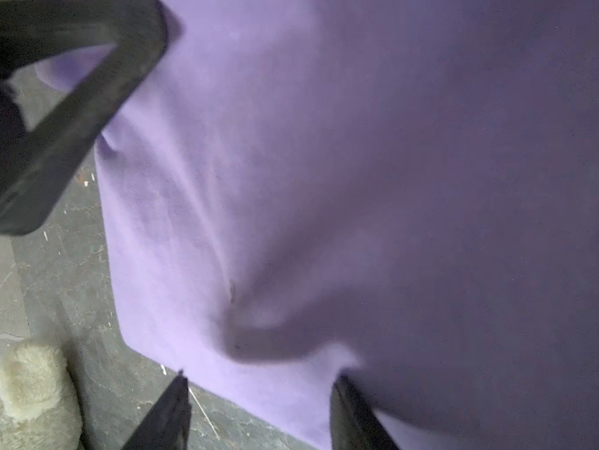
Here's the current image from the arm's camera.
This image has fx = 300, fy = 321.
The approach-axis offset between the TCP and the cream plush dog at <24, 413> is 12 centimeters.
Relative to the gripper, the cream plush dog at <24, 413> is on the left.
